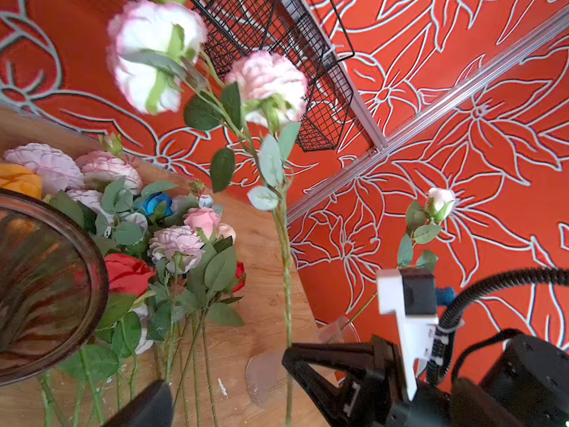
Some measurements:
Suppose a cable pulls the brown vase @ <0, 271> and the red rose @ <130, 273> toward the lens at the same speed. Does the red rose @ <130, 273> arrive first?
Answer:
no
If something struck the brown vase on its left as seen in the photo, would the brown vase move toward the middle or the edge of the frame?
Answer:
the middle
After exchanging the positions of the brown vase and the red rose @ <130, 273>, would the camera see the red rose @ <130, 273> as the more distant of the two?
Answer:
no
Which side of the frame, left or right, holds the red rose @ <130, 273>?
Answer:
left
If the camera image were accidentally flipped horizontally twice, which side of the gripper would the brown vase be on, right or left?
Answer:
left
